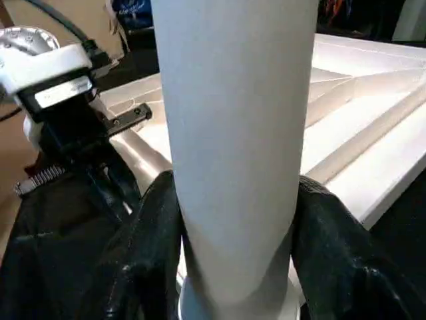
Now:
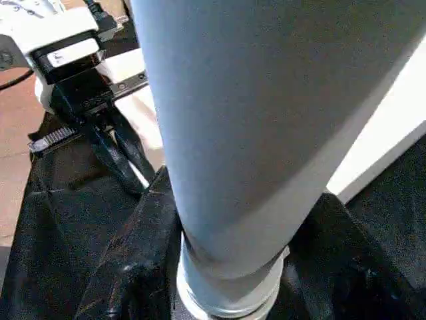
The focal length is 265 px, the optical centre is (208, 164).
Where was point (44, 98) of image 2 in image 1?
[34, 137]
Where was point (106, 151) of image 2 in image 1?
[98, 190]
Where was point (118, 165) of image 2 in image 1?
[111, 207]
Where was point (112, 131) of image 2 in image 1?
[106, 168]
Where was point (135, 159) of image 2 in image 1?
[129, 200]
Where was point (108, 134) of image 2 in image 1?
[101, 171]
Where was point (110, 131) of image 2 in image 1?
[104, 168]
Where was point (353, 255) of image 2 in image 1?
on the gripper
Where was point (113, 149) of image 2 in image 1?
[106, 188]
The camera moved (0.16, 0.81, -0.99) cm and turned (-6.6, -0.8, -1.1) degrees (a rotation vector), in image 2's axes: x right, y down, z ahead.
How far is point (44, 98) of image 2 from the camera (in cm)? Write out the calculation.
Same point in image 1: (34, 137)
Lens distortion: small
Without the rotation = (34, 137) rotated by (6.6, 0.8, 1.1) degrees = (37, 103)
Parallax in x = 37 - 44 = -7 px, too small to triangulate
Depth: about 24.5 cm
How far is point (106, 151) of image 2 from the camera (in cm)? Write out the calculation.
Same point in image 1: (98, 190)
Lens distortion: small
Without the rotation = (98, 190) rotated by (6.6, 0.8, 1.1) degrees = (103, 157)
Parallax in y = 157 - 151 = 6 px, too small to triangulate
Depth: about 24.0 cm
